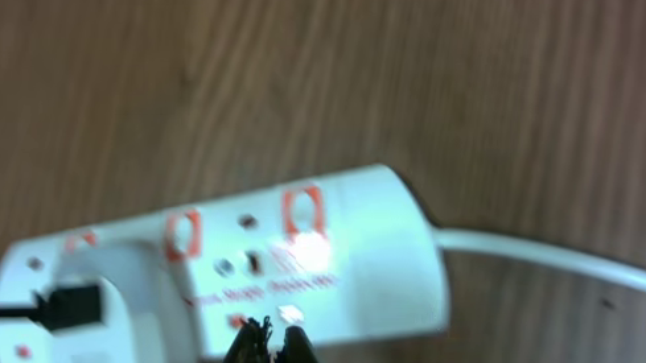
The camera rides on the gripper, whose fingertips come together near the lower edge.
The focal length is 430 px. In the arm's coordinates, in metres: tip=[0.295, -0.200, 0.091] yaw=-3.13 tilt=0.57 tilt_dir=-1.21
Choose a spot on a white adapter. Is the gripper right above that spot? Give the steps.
White adapter: pixel (107, 337)
Spot straight below the gripper: (324, 296)
Offset right in the picture: about -0.075 m
Offset up in the picture: about -0.013 m
Picture right, in the arm's axes = (cos(yaw), sin(yaw)) = (cos(-3.13), sin(-3.13)) = (-1.000, -0.012)
Picture up, in the arm's axes = (-sin(yaw), cos(yaw)) = (0.012, -1.000)
Move = offset right * picture right + offset up * picture up = -0.075 * (-1.000, -0.012) + (-0.013) * (0.012, -1.000) = (0.075, 0.014) m
New position = tip + move = (0.295, -0.200) + (0.075, 0.014) = (0.370, -0.186) m
Distance to move = sqrt(0.075^2 + 0.014^2) = 0.076 m
Lined up (within 0.02 m)? 0.076 >= 0.02, so no
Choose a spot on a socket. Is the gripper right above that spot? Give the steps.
Socket: pixel (258, 264)
Spot straight below the gripper: (324, 296)
Offset right in the picture: about -0.028 m
Offset up in the picture: about 0.011 m
Picture right, in the arm's axes = (cos(yaw), sin(yaw)) = (cos(-3.13), sin(-3.13)) = (-1.000, -0.012)
Picture up, in the arm's axes = (-sin(yaw), cos(yaw)) = (0.012, -1.000)
Move = offset right * picture right + offset up * picture up = -0.028 * (-1.000, -0.012) + 0.011 * (0.012, -1.000) = (0.028, -0.011) m
New position = tip + move = (0.295, -0.200) + (0.028, -0.011) = (0.323, -0.211) m
Distance to move = sqrt(0.028^2 + (-0.011)^2) = 0.030 m
Lined up (within 0.02 m)? 0.030 >= 0.02, so no
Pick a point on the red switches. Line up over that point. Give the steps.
Red switches: pixel (303, 213)
Spot straight below the gripper: (324, 296)
Offset right in the picture: about -0.009 m
Offset up in the picture: about 0.033 m
Picture right, in the arm's axes = (cos(yaw), sin(yaw)) = (cos(-3.13), sin(-3.13)) = (-1.000, -0.012)
Picture up, in the arm's axes = (-sin(yaw), cos(yaw)) = (0.012, -1.000)
Move = offset right * picture right + offset up * picture up = -0.009 * (-1.000, -0.012) + 0.033 * (0.012, -1.000) = (0.009, -0.033) m
New position = tip + move = (0.295, -0.200) + (0.009, -0.033) = (0.304, -0.233) m
Distance to move = sqrt(0.009^2 + (-0.033)^2) = 0.034 m
Lined up before the move (within 0.02 m)? 0.034 >= 0.02, so no
